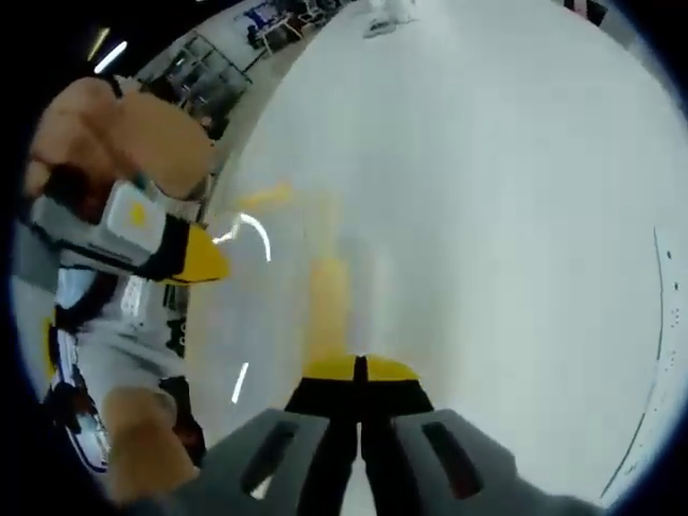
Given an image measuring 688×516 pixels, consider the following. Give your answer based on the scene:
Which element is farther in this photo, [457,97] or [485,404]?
[457,97]

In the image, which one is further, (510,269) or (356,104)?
(356,104)

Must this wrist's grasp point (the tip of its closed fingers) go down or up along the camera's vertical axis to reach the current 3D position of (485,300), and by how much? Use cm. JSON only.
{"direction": "up", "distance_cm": 2.6}

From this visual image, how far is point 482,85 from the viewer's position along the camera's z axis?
180 mm

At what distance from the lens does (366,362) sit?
9.5 cm

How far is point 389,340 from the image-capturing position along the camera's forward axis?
161mm

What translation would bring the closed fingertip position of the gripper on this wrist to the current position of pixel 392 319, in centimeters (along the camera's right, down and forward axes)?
(1.6, -0.9, 3.7)

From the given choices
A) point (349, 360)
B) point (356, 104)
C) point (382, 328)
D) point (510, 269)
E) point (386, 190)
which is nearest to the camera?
point (349, 360)

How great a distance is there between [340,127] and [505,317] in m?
0.271

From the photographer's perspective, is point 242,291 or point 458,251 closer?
point 458,251

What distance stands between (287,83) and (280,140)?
24.1 centimetres

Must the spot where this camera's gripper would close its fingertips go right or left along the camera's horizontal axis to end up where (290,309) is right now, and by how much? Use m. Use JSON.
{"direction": "left", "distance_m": 0.073}

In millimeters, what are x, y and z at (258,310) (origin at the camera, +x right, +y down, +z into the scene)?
(-99, 53, 210)

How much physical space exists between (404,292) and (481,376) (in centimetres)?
8.7

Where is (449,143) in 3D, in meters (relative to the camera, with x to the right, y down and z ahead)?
(0.088, -0.108, 0.181)

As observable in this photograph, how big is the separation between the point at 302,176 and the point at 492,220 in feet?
0.688

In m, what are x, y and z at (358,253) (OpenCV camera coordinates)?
(0.002, -0.004, 0.192)

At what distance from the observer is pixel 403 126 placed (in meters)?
0.210

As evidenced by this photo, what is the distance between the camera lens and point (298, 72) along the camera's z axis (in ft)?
1.294

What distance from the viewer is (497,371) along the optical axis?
0.120 meters

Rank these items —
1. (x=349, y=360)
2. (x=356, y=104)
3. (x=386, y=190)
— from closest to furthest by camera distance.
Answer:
(x=349, y=360) < (x=386, y=190) < (x=356, y=104)

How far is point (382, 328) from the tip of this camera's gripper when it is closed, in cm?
4.0

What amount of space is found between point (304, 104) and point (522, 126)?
328 millimetres

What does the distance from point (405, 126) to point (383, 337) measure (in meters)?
0.208

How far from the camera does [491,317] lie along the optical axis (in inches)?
5.24

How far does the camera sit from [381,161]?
209 mm

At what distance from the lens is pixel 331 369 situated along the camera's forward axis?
0.089 meters
